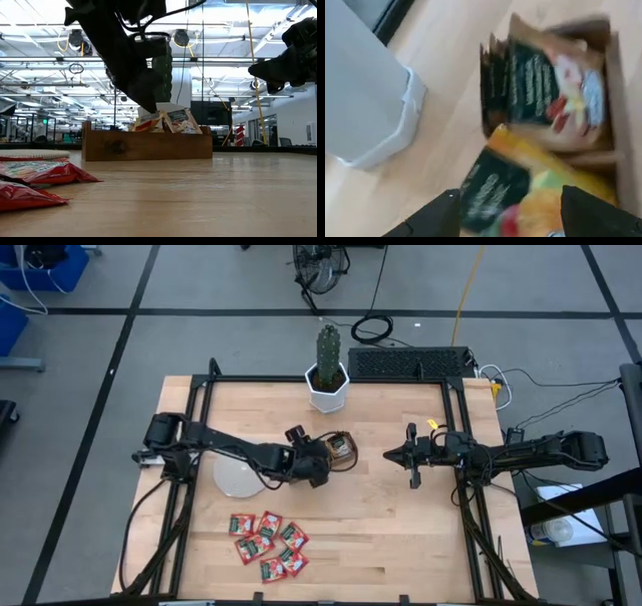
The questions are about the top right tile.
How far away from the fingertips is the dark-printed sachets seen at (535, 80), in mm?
68
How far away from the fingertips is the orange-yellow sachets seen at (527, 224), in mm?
29
